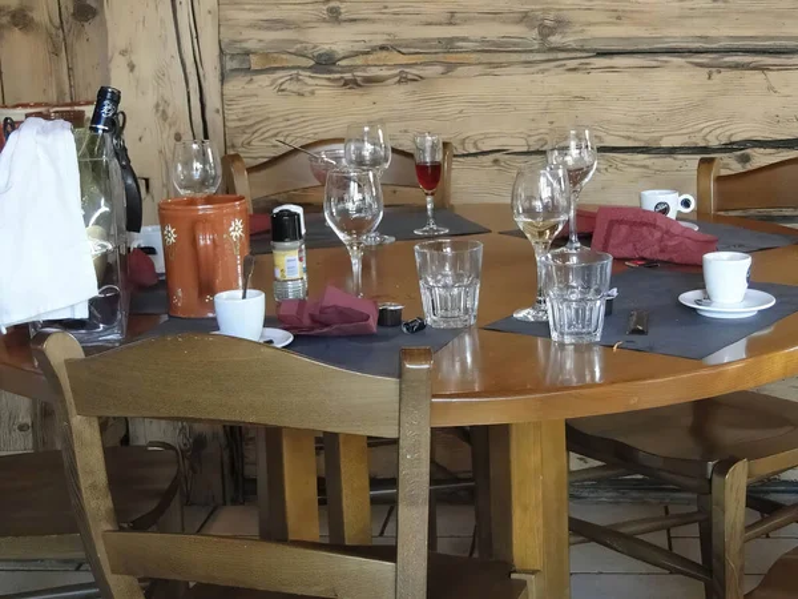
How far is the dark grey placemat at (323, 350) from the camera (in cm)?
130.6
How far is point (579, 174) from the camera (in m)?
1.85
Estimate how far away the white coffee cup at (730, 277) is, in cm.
139.9
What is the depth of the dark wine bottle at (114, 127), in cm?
164.5
